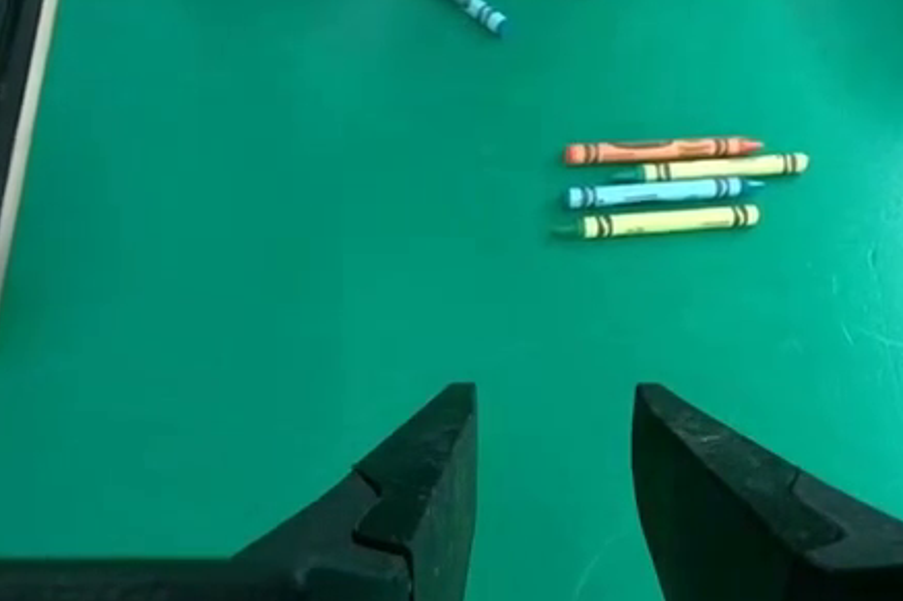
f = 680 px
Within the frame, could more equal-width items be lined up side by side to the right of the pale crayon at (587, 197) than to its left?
no
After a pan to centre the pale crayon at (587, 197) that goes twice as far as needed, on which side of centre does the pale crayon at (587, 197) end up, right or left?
left
